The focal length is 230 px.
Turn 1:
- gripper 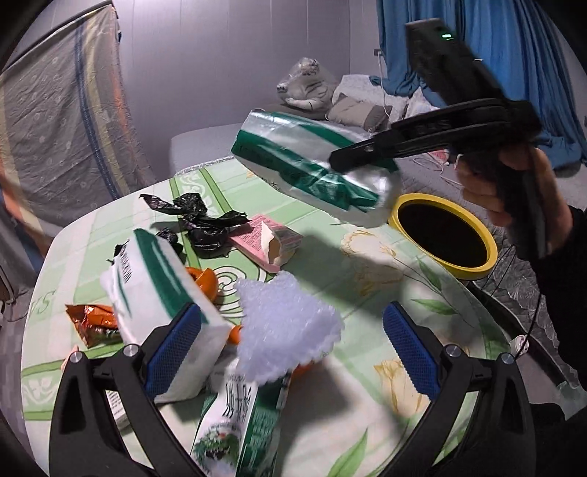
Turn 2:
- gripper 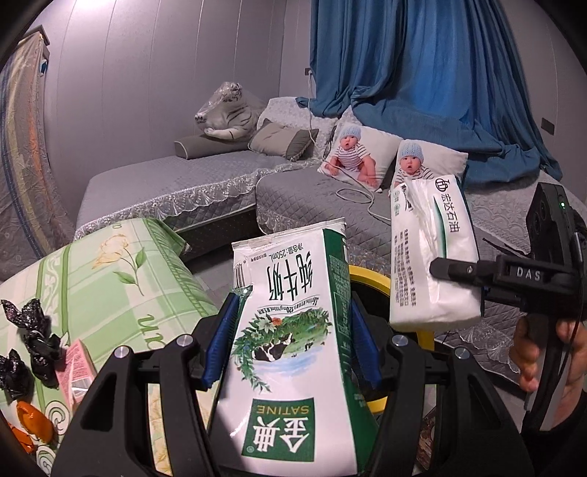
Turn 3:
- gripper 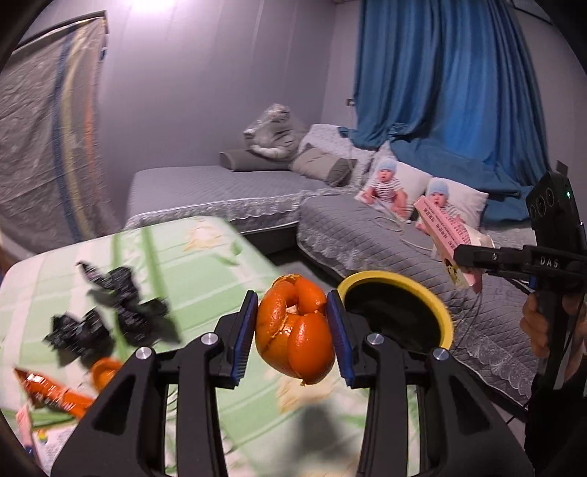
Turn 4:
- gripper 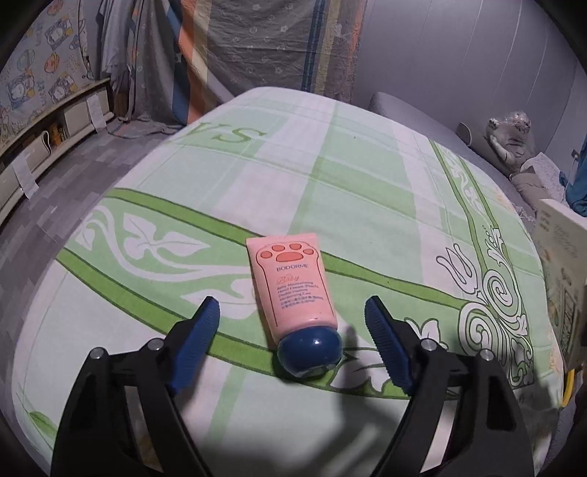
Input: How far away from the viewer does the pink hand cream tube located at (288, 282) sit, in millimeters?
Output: around 124 mm
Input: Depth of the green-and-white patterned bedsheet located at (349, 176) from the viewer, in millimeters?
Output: around 237 mm
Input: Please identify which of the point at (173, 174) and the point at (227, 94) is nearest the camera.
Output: the point at (173, 174)
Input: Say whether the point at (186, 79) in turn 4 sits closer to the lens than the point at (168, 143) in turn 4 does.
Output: no
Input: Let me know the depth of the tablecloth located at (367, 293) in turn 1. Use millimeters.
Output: around 243 mm
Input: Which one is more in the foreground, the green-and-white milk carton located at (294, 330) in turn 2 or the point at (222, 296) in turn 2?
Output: the green-and-white milk carton located at (294, 330) in turn 2
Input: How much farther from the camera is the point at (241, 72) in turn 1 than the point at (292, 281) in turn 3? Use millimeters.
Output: 1389 mm
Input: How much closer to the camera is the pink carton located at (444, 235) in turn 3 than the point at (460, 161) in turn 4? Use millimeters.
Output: 218 mm
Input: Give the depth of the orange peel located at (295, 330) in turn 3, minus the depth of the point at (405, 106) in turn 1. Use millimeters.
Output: -1253 mm
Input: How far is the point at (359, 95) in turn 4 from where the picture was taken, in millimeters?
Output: around 1512 mm
